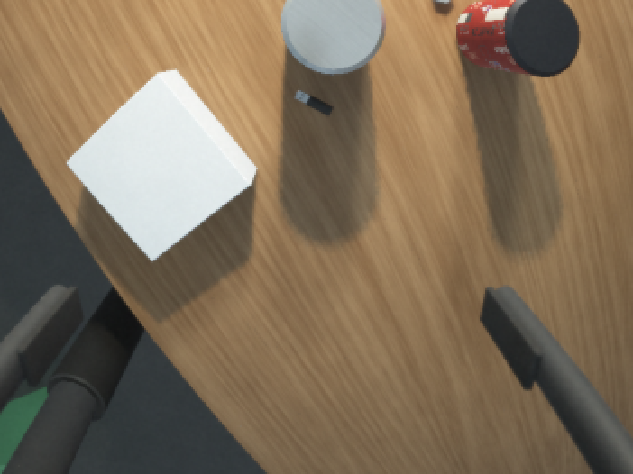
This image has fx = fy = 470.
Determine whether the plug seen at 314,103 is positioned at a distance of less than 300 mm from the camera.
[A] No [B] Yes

[A] No

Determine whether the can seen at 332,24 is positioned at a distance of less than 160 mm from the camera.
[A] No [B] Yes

[A] No

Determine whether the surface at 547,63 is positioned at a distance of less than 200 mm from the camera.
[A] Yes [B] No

[B] No

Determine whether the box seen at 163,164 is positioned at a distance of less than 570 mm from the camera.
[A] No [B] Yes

[B] Yes

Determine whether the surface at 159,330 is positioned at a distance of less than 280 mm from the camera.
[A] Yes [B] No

[B] No

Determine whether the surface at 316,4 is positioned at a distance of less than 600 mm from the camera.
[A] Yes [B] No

[A] Yes

